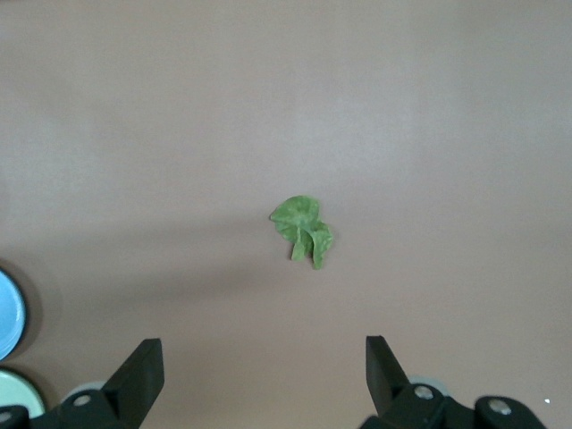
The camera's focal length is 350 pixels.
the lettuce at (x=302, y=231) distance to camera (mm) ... 581
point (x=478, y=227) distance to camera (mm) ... 599
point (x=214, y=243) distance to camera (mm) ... 601
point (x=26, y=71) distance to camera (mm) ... 568
